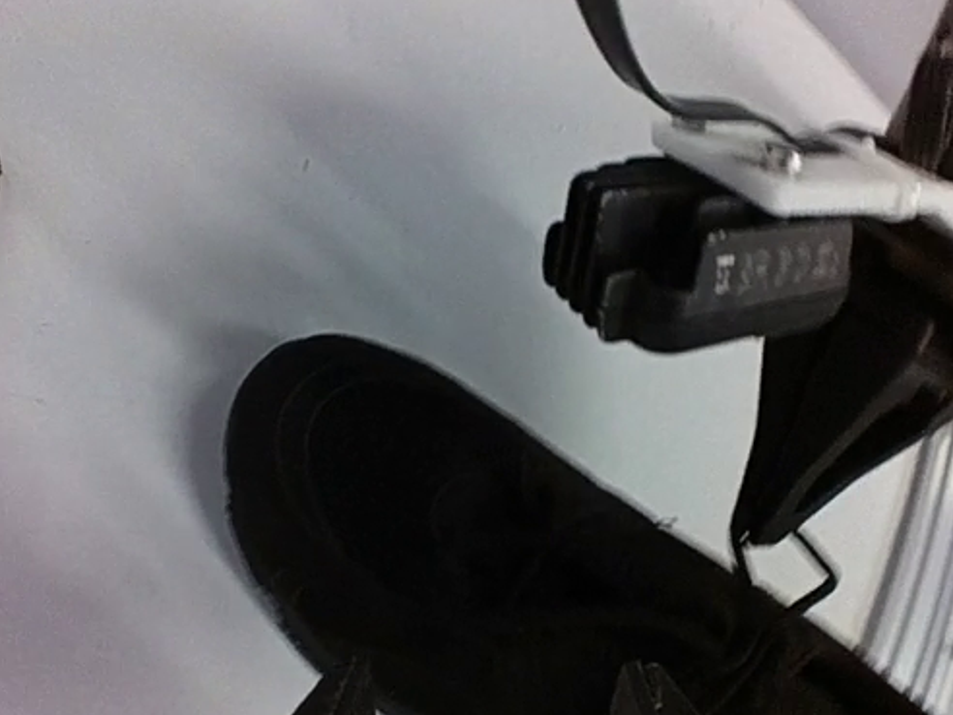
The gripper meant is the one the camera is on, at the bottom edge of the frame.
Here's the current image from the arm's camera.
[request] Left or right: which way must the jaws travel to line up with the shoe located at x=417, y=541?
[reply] left
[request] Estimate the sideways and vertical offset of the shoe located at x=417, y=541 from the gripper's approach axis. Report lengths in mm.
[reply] left by 23 mm / down by 28 mm
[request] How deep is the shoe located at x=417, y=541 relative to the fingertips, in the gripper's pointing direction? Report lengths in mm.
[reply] 67 mm
